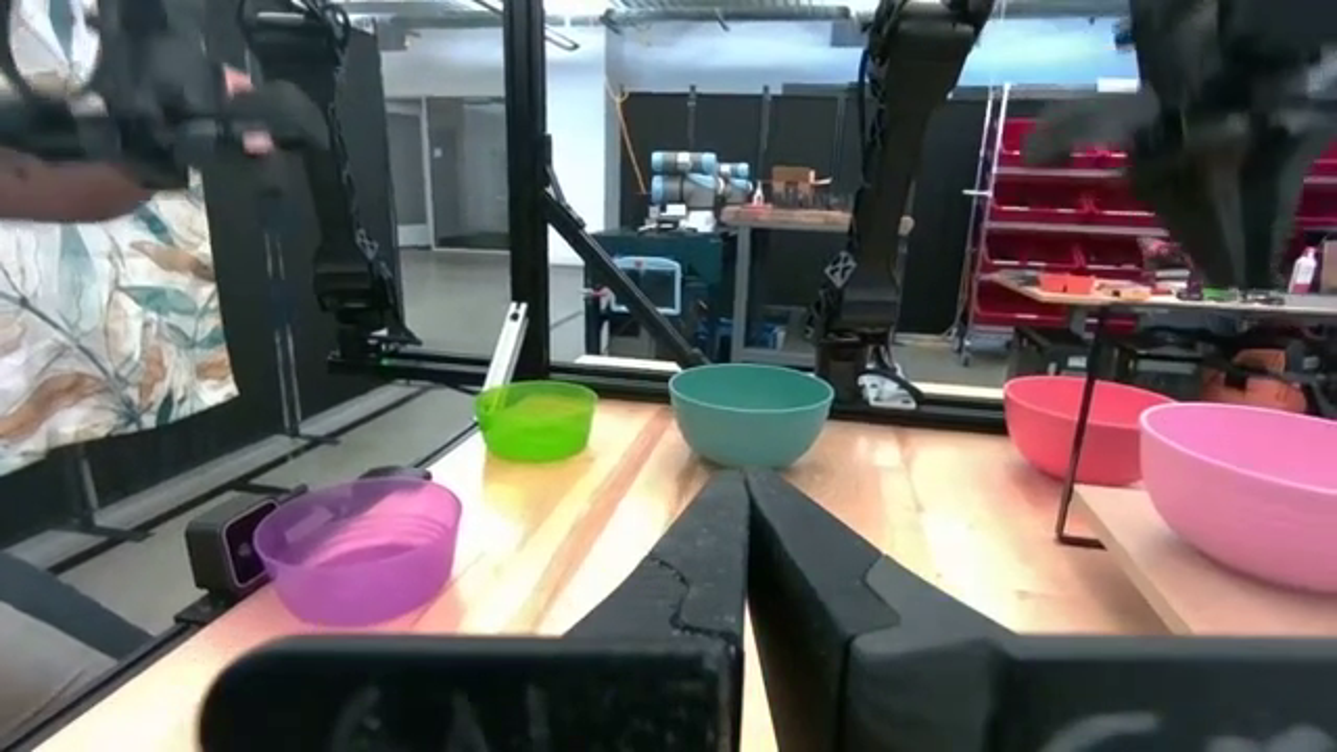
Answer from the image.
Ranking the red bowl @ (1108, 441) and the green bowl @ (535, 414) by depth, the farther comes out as the green bowl.
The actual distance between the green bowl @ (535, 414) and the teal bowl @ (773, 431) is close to 23.1 cm.
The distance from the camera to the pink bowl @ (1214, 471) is 34.6 cm.
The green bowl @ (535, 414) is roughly 10.4 cm across.
